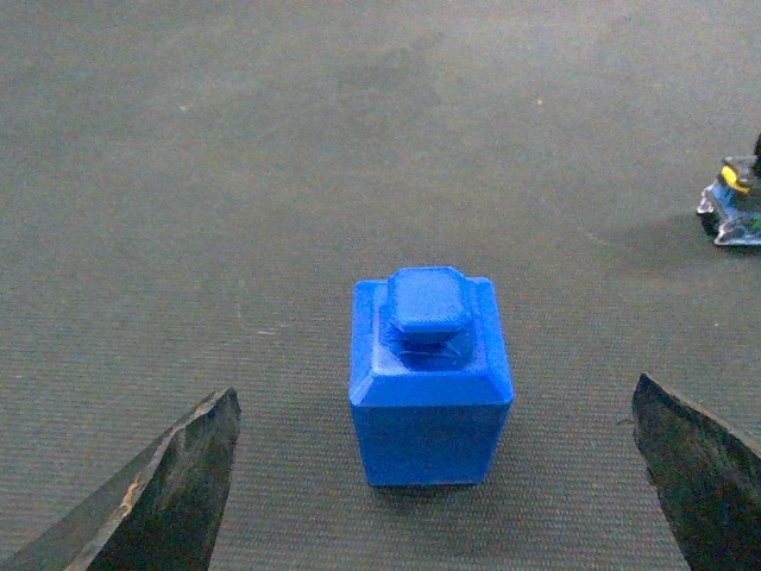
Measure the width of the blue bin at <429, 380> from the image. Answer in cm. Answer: around 4.4 cm
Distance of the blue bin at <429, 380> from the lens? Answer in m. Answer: around 0.130 m
